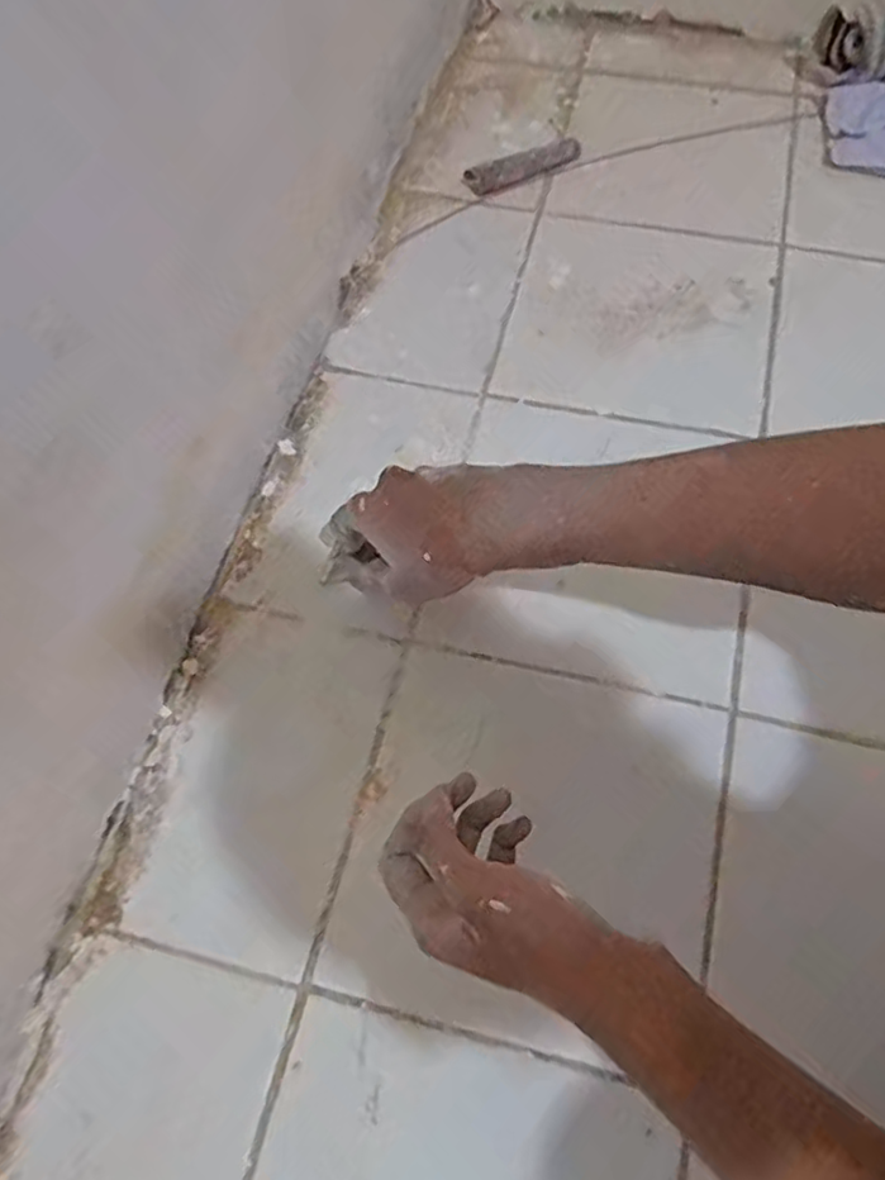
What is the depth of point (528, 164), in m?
0.652
